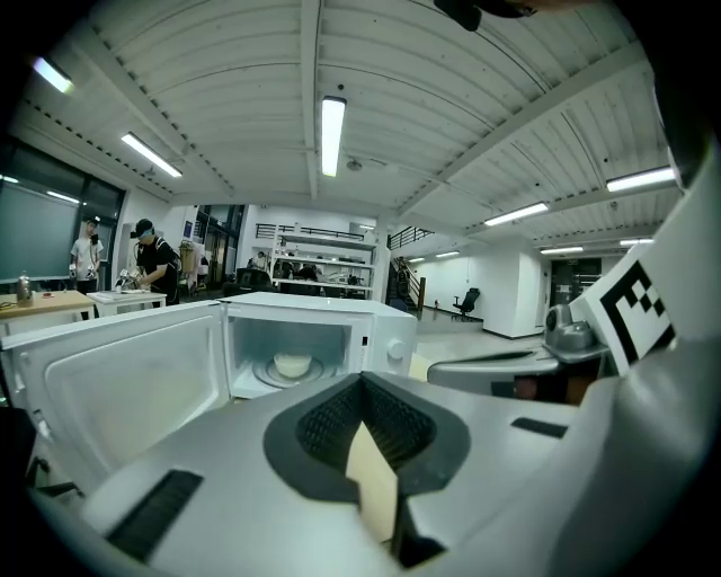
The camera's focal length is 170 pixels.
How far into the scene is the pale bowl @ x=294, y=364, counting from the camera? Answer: 41.1 centimetres
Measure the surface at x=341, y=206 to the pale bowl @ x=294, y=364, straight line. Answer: 366.0 centimetres
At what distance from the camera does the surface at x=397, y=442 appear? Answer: 6.7 centimetres
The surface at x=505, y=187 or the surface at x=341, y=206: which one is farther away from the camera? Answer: the surface at x=341, y=206
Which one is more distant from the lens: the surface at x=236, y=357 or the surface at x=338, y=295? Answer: the surface at x=338, y=295
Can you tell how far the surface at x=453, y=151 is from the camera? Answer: 171.4 centimetres
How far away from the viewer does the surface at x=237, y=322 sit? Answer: 37.1 centimetres
